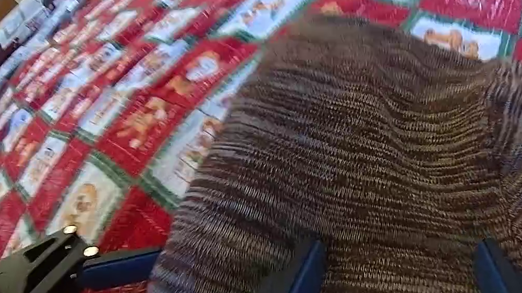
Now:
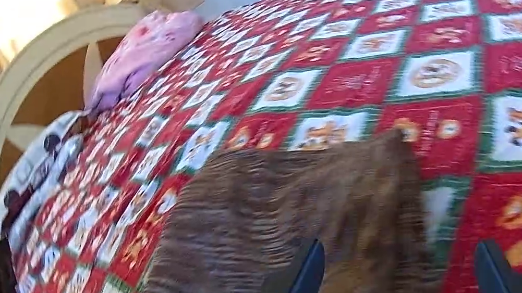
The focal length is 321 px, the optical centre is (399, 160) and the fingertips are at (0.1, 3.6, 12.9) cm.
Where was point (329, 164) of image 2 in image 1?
[516, 77]
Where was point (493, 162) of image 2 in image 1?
out of view
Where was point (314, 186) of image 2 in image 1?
[505, 96]
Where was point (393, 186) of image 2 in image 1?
out of view
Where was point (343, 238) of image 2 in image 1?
out of view
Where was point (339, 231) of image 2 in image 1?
out of view
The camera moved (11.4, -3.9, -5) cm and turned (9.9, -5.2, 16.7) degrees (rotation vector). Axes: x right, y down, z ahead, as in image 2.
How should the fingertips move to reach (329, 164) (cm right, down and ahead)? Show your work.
Same point in image 1: (516, 77)
Lens distortion: small
Without the rotation = (516, 77) rotated by (-9.9, 5.2, -16.7) degrees = (523, 98)
Shift in x = 523 − 329 = 194 px
Pixels from centre = 523 − 399 = 124 px
Depth = (focal length × move right − pixels from centre × move ahead) / shift = (321 × 11.4 − 124 × (-5)) / 194 = (3659.4 − (-620)) / 194 = 4279.4 / 194 = 22.1 cm
Right of the camera = (x − centre x) × depth / focal length = (329 − 399) × 22.1 / 321 = -4.8 cm
Down from the camera = (y − centre y) × depth / focal length = (164 − 160) × 22.1 / 321 = 0.3 cm
From the fingertips = (right, down, depth) − fingertips = (-4.8, 0.3, 22.1) − (0.1, 3.6, 12.9) = (-4.9, -3.3, 9.2) cm
Between the fingers? no
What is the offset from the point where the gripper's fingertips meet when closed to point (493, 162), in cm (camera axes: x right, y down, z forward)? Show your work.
Same point in image 1: out of view, so can't triangulate
Estimated depth ≈ 22.1 cm
Right of the camera ≈ 6.7 cm
Down from the camera ≈ 0.1 cm
From the fingertips = (right, down, depth) − fingertips = (6.7, 0.1, 22.1) − (0.1, 3.6, 12.9) = (6.6, -3.5, 9.2) cm
Between the fingers? no
